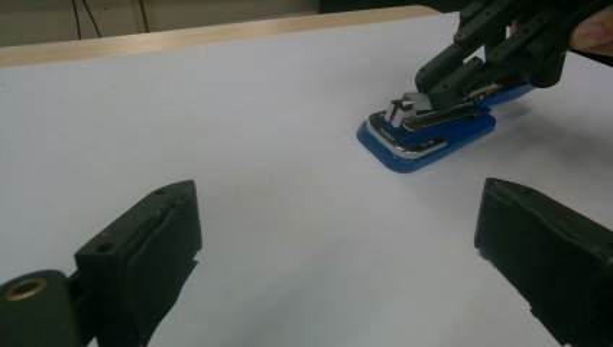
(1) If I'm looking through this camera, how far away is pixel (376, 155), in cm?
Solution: About 24.0 centimeters
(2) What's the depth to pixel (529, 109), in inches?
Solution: About 13.2 inches
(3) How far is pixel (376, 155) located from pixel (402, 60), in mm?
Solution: About 197 millimeters
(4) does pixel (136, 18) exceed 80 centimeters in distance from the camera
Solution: Yes
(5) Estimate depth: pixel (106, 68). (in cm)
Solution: About 28.3 centimeters
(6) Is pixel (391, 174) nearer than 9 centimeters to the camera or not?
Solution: No
